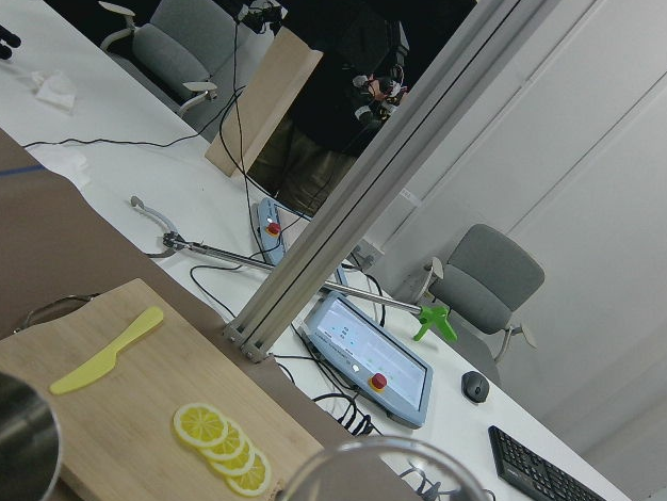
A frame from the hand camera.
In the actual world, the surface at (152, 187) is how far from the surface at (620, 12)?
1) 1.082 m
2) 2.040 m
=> 2
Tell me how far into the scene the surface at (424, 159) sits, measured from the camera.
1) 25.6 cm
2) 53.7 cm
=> 2
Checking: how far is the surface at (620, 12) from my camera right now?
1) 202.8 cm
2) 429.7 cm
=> 1
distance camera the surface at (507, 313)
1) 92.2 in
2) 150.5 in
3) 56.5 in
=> 1
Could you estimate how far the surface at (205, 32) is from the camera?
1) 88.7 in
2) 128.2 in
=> 1
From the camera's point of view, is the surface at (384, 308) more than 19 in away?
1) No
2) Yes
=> 2
